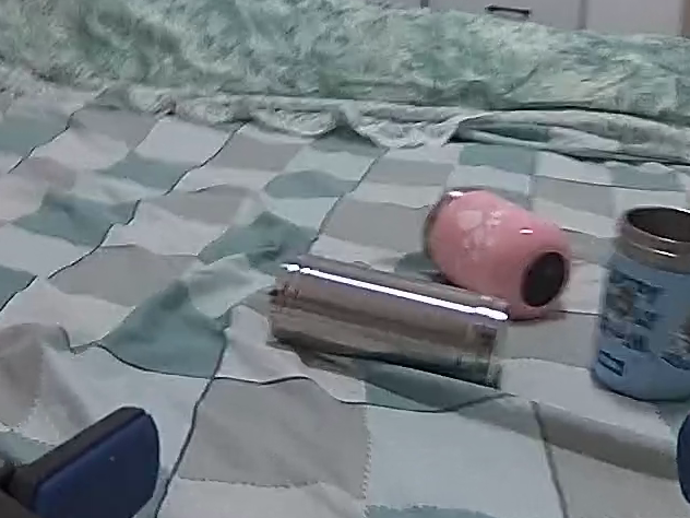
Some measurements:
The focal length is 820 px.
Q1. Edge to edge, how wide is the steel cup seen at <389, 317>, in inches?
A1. 2.2 in

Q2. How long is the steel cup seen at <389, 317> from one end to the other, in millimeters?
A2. 151 mm

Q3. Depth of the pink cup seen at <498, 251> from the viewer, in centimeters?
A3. 60.7 cm

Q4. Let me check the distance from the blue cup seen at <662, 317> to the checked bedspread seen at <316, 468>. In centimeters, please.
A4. 22.9 cm

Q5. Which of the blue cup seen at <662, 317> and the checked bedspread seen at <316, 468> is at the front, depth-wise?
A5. The checked bedspread

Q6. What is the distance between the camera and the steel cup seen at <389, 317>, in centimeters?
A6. 50.2 cm

